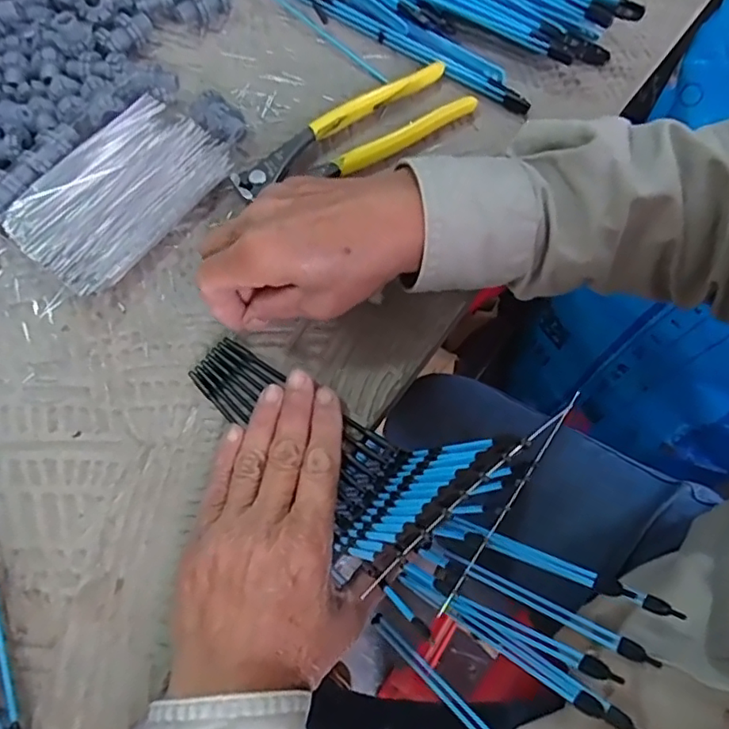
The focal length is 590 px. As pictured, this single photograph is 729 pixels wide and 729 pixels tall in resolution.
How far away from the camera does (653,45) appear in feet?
1.34

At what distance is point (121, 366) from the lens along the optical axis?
0.33 metres

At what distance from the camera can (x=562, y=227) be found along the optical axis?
281 mm

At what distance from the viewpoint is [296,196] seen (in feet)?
0.92

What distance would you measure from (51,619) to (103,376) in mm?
124

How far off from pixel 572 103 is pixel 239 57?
0.23 meters

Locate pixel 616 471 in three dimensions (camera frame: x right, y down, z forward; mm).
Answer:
(220, 93, 511)

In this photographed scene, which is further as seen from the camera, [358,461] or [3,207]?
[3,207]

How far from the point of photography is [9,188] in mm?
352

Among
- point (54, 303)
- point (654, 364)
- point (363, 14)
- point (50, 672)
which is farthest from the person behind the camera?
point (654, 364)

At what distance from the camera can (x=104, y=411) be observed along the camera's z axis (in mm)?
319

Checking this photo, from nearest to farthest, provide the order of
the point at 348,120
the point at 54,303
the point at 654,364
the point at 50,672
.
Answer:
the point at 50,672 < the point at 54,303 < the point at 348,120 < the point at 654,364

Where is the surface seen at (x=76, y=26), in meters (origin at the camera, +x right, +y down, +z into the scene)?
(-0.191, -0.224, 0.388)

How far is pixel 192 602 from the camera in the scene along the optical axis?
259 mm

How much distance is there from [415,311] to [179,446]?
0.493 ft

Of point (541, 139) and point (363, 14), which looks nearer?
point (541, 139)

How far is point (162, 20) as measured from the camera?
0.43 metres

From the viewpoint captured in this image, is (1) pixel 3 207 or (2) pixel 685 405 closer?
(1) pixel 3 207

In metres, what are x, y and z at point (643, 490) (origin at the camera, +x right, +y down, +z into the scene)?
(0.236, 0.107, 0.495)

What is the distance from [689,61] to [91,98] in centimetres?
50.9

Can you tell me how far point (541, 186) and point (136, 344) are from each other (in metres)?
0.23

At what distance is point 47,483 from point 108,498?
1.36 inches

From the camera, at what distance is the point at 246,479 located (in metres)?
0.29
